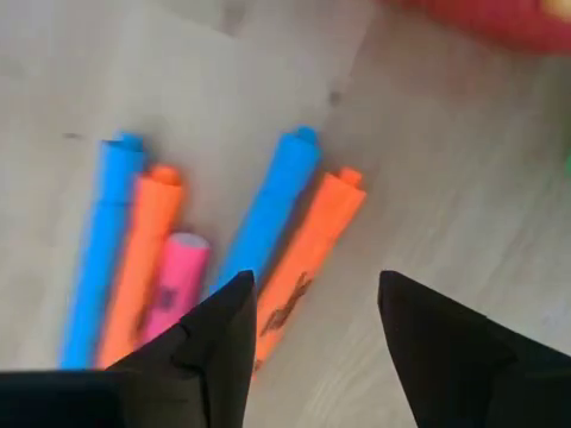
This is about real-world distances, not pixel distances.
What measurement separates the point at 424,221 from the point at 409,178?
2.0 cm

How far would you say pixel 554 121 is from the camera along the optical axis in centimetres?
15.6

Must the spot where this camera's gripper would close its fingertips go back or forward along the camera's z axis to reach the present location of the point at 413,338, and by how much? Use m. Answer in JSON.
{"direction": "back", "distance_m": 0.025}

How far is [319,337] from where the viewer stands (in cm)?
17.6

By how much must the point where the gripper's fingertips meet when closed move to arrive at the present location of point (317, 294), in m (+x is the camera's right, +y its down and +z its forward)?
(0.006, 0.016, 0.063)

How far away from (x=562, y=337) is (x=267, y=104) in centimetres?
16.6

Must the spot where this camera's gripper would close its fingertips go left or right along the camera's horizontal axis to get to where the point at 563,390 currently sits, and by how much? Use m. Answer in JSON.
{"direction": "right", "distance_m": 0.025}

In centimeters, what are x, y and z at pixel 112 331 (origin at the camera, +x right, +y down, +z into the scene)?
(-7.5, 5.1, 16.4)

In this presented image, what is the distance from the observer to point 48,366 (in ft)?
0.609

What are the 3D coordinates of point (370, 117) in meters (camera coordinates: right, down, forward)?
(0.035, -0.040, 0.159)

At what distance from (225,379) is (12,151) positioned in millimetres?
156

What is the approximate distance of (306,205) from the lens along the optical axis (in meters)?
0.158

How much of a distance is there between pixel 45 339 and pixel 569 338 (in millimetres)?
244

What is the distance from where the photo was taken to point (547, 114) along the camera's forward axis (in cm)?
15.5

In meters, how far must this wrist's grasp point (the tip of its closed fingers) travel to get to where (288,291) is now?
0.049

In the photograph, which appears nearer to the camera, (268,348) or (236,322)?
(236,322)

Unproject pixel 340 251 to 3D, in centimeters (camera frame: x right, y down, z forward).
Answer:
(2.4, 1.6, 16.9)

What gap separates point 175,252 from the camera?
15.6cm

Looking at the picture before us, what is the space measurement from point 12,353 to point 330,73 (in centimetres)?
20.0

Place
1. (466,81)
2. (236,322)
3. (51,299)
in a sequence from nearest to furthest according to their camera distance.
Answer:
(236,322) < (466,81) < (51,299)

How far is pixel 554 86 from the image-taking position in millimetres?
153

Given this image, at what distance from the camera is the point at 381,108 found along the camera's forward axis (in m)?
0.159

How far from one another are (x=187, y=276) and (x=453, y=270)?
115 millimetres

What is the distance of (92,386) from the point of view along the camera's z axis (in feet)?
0.115

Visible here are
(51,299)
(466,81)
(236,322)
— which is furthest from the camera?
(51,299)

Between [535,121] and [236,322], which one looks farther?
[535,121]

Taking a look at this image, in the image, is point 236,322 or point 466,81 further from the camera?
point 466,81
